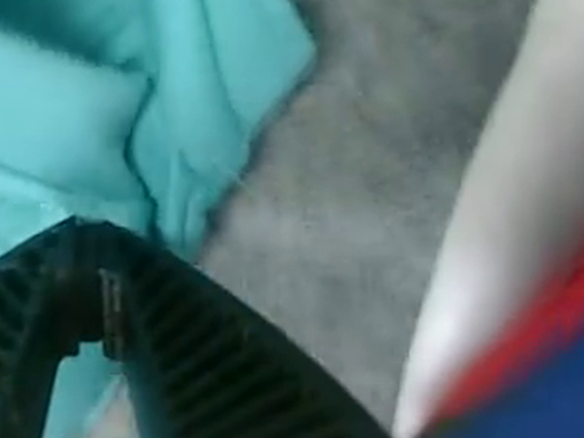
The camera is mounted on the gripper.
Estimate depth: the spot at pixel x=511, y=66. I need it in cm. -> 11.8 cm
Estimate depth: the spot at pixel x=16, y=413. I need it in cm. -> 9.7 cm
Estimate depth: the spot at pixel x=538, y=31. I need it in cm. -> 10.9 cm
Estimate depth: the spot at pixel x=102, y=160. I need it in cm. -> 11.9 cm
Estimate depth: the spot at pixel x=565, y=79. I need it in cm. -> 11.0 cm
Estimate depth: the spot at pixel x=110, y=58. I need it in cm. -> 11.1 cm
